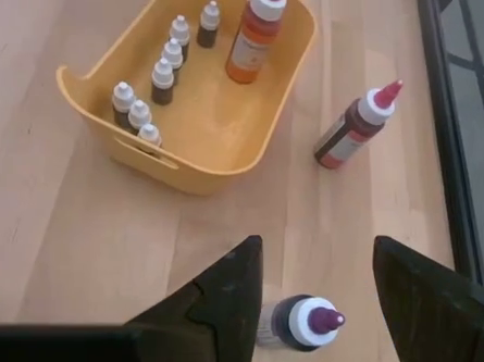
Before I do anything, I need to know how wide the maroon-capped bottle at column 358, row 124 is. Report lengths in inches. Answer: roughly 1.3 inches
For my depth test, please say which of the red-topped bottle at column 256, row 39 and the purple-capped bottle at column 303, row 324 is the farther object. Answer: The red-topped bottle is further away.
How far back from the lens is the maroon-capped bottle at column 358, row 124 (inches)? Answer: About 12.0 inches.
